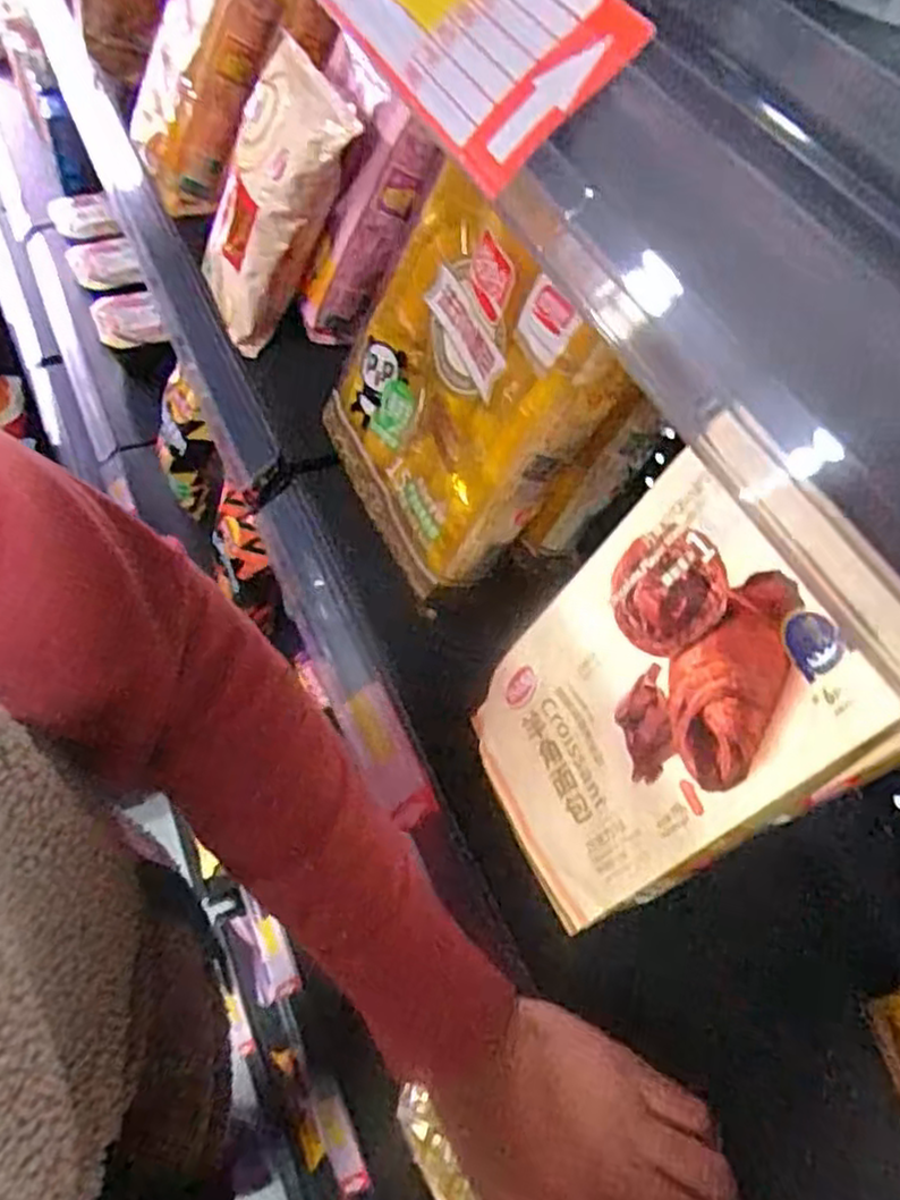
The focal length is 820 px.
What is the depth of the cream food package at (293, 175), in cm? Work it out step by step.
Edges: (326, 77), (225, 331)
Actual span ≈ 20.9 cm
Span in pixels = √((326 − 225)² + (331 − 77)²) = 273 px
Distance from the camera = focal length × actual span ÷ span in pixels = 820 × 20.9 ÷ 273 = 62.8 cm
